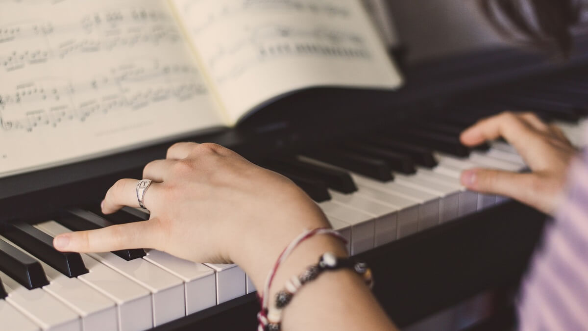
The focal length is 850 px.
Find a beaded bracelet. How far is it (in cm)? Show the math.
Position in the image: (306, 278)
Edges: (257, 328), (353, 260)
Apparent size = sqrt((353 - 257)^2 + (328 - 260)^2) = 118 px
Physical size: about 6.5 cm
Depth = focal length * physical size / apparent size = 850 * 6.5 / 118 = 46.8 cm
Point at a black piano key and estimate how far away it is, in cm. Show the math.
Position in the image: (355, 163)
Edges: (303, 153), (393, 176)
Apparent size = sqrt((393 - 303)^2 + (176 - 153)^2) = 93 px
Physical size: about 7.4 cm
Depth = focal length * physical size / apparent size = 850 * 7.4 / 93 = 67.6 cm
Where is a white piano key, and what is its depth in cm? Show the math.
Position in the image: (152, 281)
Edges: (88, 253), (184, 312)
Apparent size = sqrt((184 - 88)^2 + (312 - 253)^2) = 113 px
Physical size: about 6.6 cm
Depth = focal length * physical size / apparent size = 850 * 6.6 / 113 = 49.6 cm
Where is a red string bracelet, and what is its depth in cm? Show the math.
Position in the image: (281, 259)
Edges: (257, 320), (322, 227)
Apparent size = sqrt((322 - 257)^2 + (320 - 227)^2) = 113 px
Physical size: about 6.4 cm
Depth = focal length * physical size / apparent size = 850 * 6.4 / 113 = 48.1 cm
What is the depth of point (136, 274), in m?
0.505
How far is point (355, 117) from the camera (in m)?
0.725
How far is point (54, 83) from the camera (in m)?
0.601
